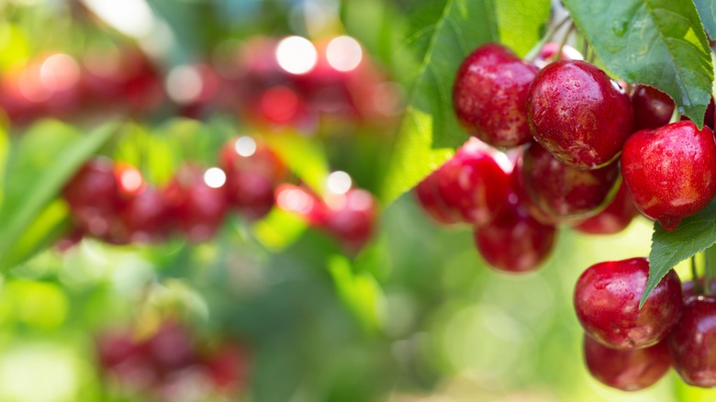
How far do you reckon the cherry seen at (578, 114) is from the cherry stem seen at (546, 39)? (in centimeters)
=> ~4.4 cm
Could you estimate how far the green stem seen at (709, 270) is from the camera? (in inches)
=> ~13.0 in
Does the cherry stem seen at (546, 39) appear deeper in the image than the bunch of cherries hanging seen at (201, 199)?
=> Nope
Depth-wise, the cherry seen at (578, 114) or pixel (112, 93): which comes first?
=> The cherry seen at (578, 114)
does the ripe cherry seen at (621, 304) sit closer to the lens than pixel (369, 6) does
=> Yep
